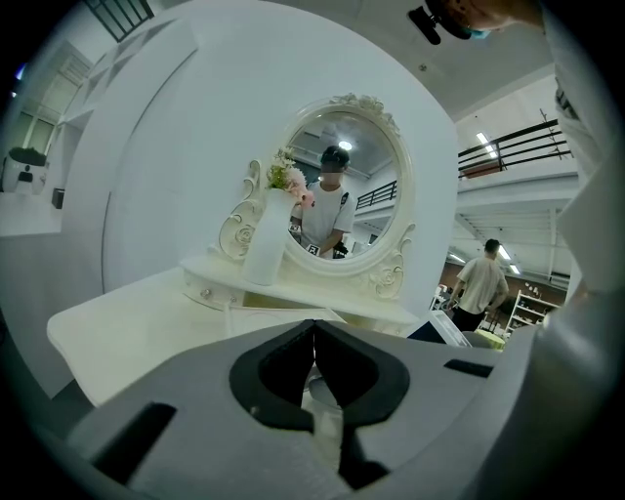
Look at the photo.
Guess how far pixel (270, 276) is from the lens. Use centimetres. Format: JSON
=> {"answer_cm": 36.8}
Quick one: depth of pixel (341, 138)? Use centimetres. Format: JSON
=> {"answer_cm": 49.8}
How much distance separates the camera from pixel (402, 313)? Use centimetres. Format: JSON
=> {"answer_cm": 45.1}
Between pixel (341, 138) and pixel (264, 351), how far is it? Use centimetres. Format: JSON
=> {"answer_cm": 66.4}
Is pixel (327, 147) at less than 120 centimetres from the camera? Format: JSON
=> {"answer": true}
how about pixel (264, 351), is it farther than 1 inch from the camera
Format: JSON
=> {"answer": true}
